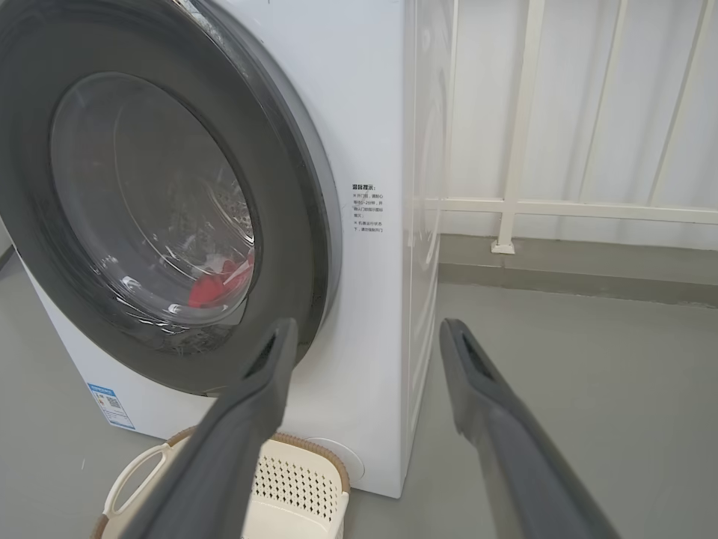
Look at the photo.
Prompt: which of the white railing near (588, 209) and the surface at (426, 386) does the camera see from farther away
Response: the white railing near (588, 209)

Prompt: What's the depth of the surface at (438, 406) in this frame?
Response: 71.7 cm

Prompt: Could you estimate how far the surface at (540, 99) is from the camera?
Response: 102.5 cm

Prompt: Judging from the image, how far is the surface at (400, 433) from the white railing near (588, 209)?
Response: 95.1 cm

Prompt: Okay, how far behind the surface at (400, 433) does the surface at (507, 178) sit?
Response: 64.5 cm

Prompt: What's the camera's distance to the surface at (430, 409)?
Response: 72.0 cm

